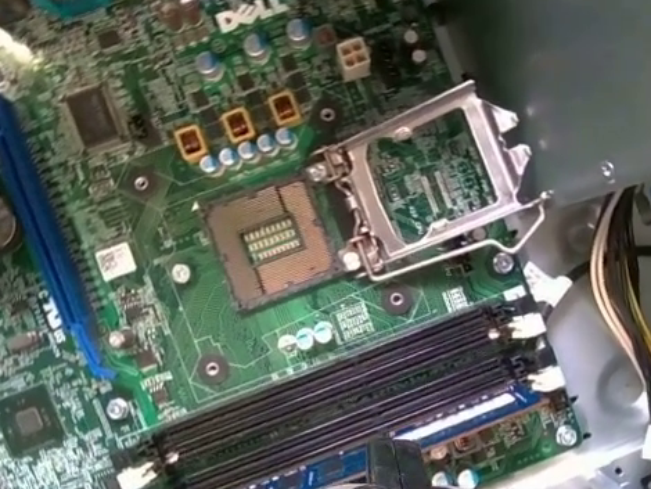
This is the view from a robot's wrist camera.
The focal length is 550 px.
[request] To stop the open processor socket from being pushed sideways into the ram, which side of the open processor socket should a stopper go on, left or right, as the camera sees it?
[reply] right
[request] To narrow the gap between the ram and the open processor socket by nudging only the open processor socket, which side of the open processor socket do you touch, left or right, in the camera's view?
[reply] left
[request] Rotating the picture 90 degrees counterclockwise, which would sit farther left, the open processor socket or the ram?
[reply] the open processor socket
